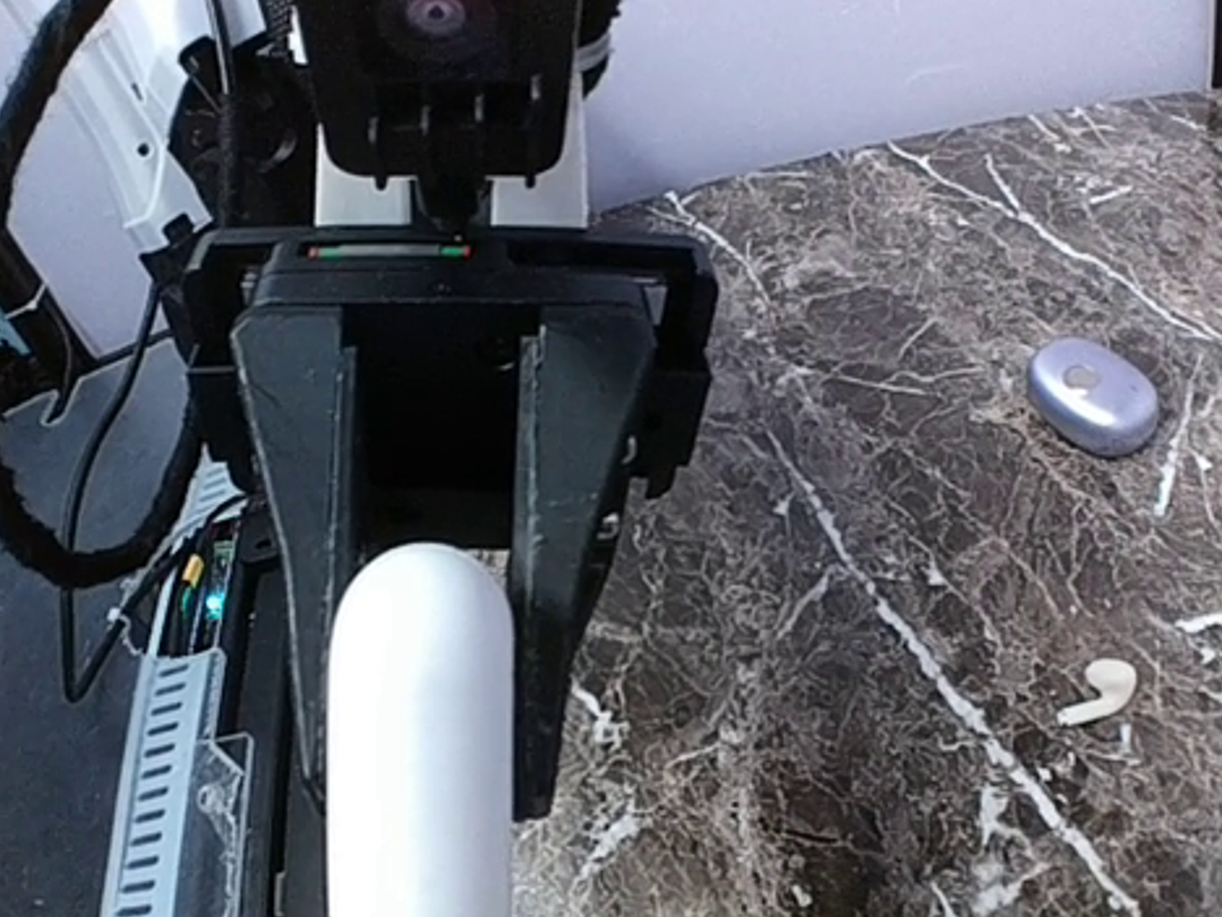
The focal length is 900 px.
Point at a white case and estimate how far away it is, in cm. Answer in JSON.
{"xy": [421, 795], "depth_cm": 10.4}
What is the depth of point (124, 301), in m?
0.629
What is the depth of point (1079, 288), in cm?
39.3
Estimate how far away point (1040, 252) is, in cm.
42.1
